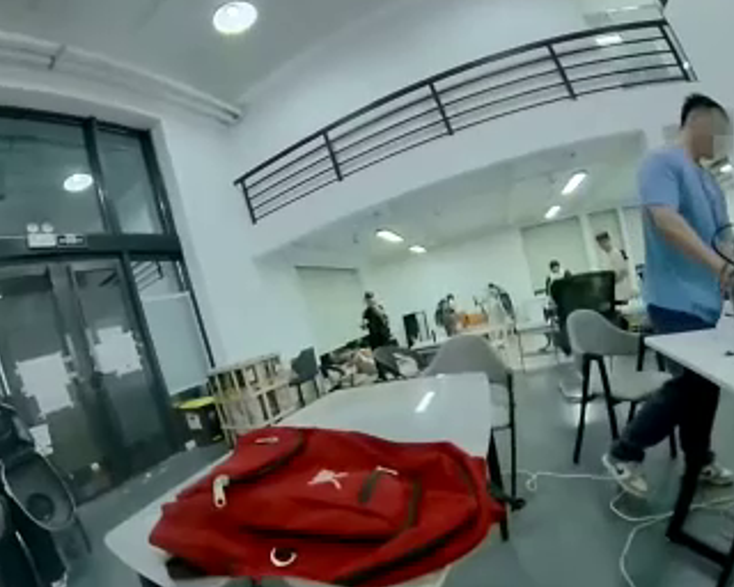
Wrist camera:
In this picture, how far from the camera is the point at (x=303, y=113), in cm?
about 512.5 cm

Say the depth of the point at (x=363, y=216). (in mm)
about 5111 mm

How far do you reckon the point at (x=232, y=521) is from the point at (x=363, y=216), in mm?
about 4948 mm

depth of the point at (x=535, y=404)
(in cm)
about 300.7 cm

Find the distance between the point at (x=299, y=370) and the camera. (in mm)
about 4236 mm

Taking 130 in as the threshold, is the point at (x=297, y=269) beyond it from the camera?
yes

